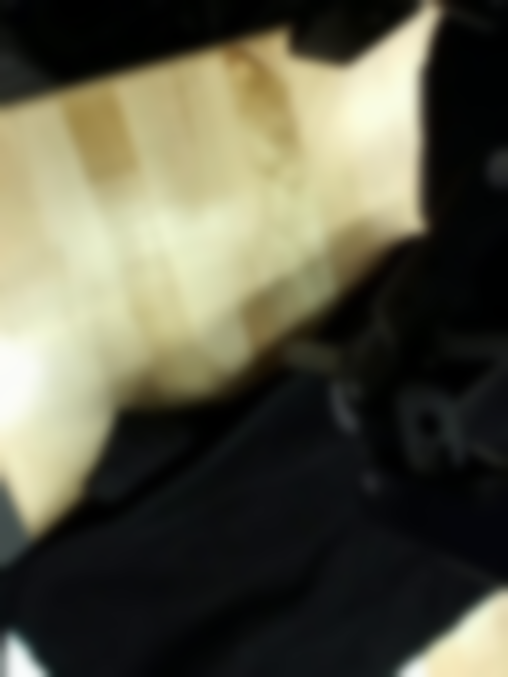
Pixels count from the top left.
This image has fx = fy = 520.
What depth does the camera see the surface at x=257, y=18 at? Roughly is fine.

61 centimetres

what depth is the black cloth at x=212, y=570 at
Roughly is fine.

30 centimetres

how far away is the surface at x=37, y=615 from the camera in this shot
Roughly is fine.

31 centimetres

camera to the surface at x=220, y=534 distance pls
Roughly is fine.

29 centimetres

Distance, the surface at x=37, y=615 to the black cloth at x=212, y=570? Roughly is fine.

10 centimetres

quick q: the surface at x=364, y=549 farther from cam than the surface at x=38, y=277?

yep

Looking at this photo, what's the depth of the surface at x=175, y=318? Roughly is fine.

27 centimetres

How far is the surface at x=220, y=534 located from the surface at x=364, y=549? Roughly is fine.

9 centimetres

